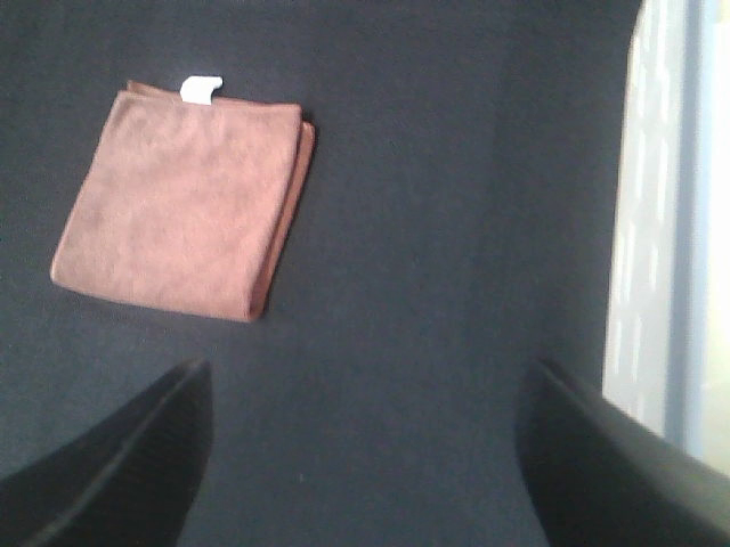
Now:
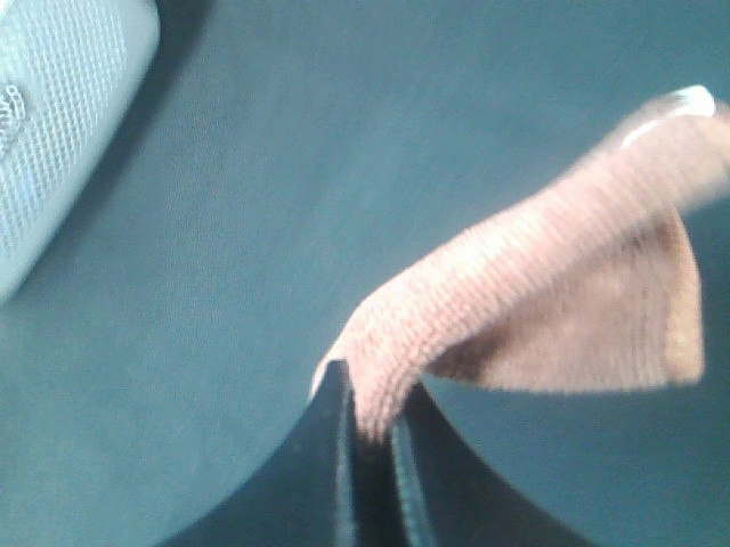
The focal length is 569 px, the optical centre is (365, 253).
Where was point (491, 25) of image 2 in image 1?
out of view
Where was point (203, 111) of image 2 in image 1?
out of view
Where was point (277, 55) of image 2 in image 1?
out of view
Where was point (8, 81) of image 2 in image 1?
out of view
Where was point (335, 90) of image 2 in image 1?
out of view
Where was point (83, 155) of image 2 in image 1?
out of view
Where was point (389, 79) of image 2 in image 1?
out of view
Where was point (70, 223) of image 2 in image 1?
out of view
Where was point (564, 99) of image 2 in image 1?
out of view
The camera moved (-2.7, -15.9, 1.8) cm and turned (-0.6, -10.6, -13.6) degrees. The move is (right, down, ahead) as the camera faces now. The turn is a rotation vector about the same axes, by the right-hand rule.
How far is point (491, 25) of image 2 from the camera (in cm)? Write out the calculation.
Same point in image 1: out of view, so can't triangulate
Depth ≈ 50.1 cm
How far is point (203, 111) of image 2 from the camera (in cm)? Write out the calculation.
Same point in image 1: out of view, so can't triangulate
Depth ≈ 57.7 cm
